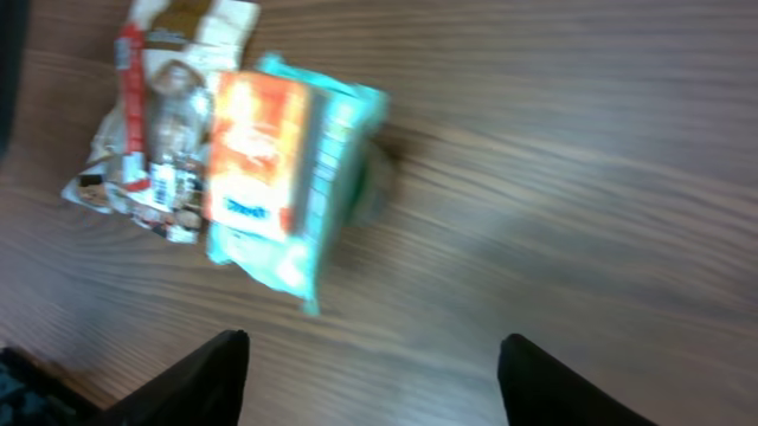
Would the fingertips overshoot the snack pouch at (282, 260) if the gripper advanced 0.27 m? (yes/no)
Yes.
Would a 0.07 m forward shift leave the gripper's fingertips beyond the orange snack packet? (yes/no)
No.
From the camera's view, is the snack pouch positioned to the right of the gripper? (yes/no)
No.
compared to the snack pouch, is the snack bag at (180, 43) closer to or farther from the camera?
farther
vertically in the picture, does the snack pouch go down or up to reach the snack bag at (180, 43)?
up
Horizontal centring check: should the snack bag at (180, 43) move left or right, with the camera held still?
right
